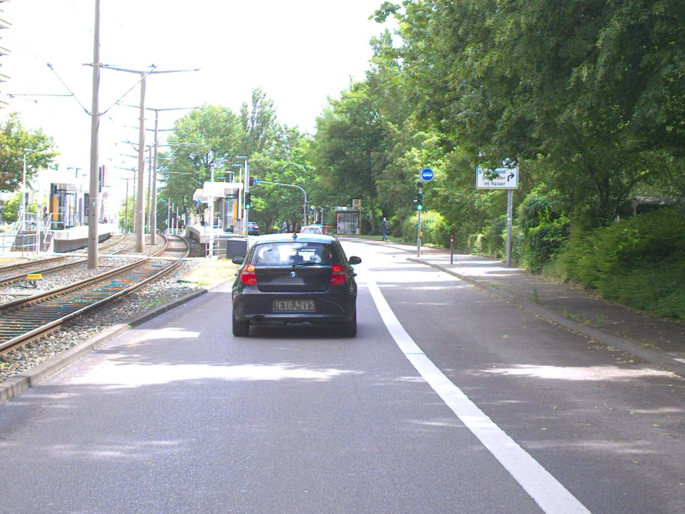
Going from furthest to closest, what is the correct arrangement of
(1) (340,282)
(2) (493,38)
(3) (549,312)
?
(3) (549,312)
(2) (493,38)
(1) (340,282)

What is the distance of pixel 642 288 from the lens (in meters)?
28.7

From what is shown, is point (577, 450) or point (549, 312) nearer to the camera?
point (577, 450)

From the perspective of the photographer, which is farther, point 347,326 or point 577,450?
point 347,326

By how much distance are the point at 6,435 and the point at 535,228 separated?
4391 cm

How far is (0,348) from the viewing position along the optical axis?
2009cm

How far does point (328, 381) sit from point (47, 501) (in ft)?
22.5

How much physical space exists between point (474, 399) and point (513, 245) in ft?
169

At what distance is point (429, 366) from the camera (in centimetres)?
1734

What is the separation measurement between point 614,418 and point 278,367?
5.05 m

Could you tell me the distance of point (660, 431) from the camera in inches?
474

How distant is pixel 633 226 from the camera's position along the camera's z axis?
33085 mm

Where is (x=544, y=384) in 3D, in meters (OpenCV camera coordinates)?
(2.00, 1.25, 15.57)

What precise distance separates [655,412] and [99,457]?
512 cm

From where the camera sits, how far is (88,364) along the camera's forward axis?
17165mm

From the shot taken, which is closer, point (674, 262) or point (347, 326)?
point (347, 326)

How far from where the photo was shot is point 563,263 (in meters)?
44.6

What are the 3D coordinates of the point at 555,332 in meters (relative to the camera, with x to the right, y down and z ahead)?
(3.11, 1.10, 23.03)

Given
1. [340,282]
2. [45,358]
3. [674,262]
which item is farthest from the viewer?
[674,262]

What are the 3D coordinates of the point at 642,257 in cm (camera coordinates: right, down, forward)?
(606, 0, 3177)

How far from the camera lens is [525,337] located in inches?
865

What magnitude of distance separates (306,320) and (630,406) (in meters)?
7.29

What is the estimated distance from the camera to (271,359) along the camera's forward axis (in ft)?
58.7
